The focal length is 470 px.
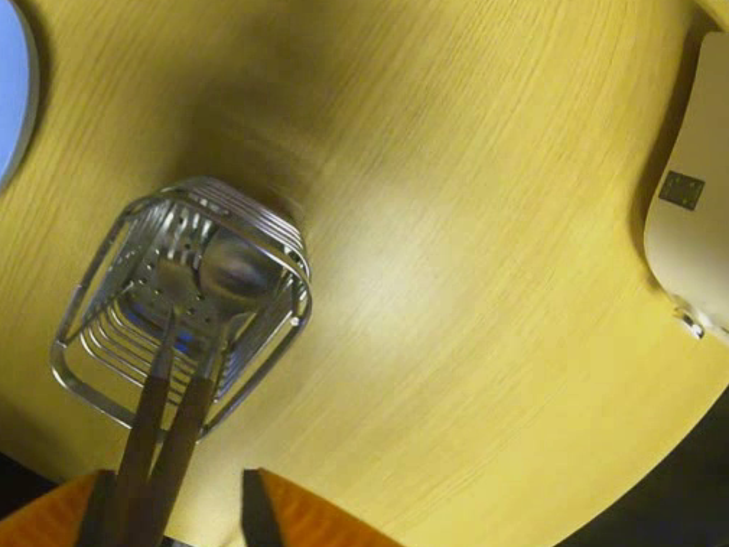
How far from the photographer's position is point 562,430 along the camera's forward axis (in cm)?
32.2

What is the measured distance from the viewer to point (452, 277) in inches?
10.62

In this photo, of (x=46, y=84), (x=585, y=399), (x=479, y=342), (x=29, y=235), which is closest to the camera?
(x=46, y=84)

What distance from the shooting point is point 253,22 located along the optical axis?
213mm

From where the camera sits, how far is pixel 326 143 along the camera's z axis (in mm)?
238

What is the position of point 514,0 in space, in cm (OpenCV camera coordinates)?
(11.0, -17.9, 22.8)

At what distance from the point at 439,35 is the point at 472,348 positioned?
0.670ft

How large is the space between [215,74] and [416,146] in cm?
11.2

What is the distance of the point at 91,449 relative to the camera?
279 mm

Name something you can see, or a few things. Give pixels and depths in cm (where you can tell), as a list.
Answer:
- wire cutlery holder (182, 300)
- fork (153, 394)
- round wooden table (406, 192): 25.1 cm
- spoon (211, 365)

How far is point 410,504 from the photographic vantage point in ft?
1.068

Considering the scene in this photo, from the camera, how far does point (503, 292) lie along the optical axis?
277mm

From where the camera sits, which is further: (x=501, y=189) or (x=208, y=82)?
(x=501, y=189)

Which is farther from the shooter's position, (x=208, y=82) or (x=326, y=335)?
(x=326, y=335)

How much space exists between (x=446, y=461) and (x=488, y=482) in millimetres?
53

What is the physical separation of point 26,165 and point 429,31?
0.245 meters

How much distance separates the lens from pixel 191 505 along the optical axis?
30.6 centimetres

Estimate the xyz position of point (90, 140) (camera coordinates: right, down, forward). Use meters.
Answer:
(-0.142, -0.087, 0.216)
